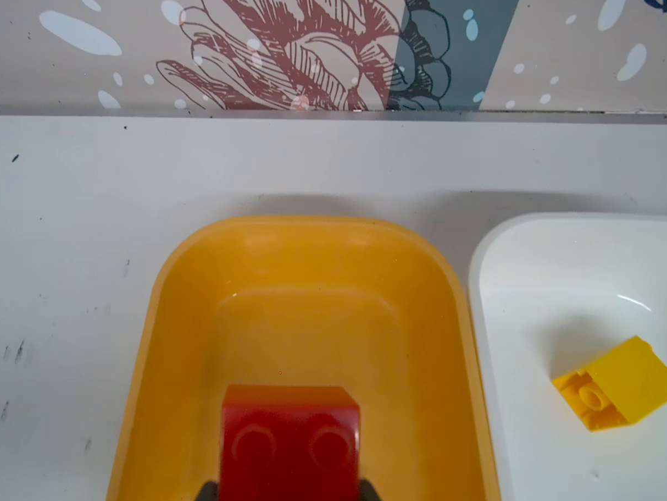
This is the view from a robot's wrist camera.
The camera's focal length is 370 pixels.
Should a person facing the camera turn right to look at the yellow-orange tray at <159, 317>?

yes

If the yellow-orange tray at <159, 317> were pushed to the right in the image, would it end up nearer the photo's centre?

yes

